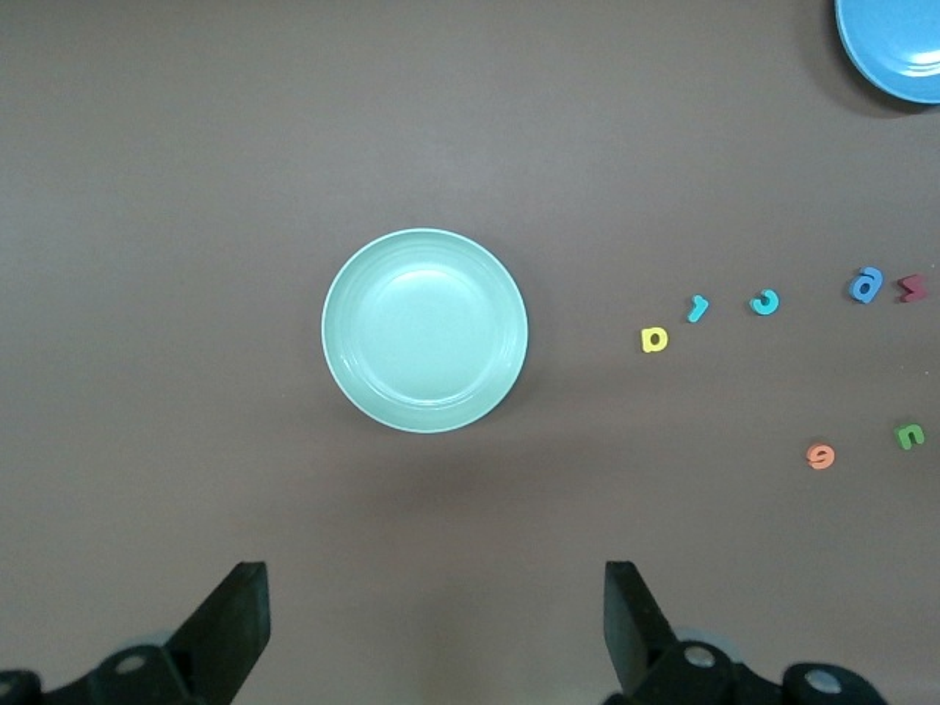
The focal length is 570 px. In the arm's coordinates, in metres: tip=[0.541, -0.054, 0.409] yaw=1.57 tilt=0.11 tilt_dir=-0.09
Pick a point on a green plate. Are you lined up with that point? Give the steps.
Green plate: at (426, 326)
Spot straight below the gripper: (468, 341)
Gap right in the picture ~ -0.041 m
Gap up in the picture ~ 0.016 m
Picture right, in the arm's axes = (cos(yaw), sin(yaw)) = (cos(1.57), sin(1.57)) = (0.001, 1.000)
Picture up, in the arm's axes = (-sin(yaw), cos(yaw)) = (-1.000, 0.001)
Move = gap right * picture right + gap up * picture up = -0.041 * (0.001, 1.000) + 0.016 * (-1.000, 0.001) = (-0.016, -0.041) m
New position = tip + move = (0.541, -0.054) + (-0.016, -0.041) = (0.525, -0.095) m
Length of the move = sqrt((-0.016)**2 + (-0.041)**2) = 0.044 m
Lined up (within 0.02 m)? 0.044 >= 0.02, so no
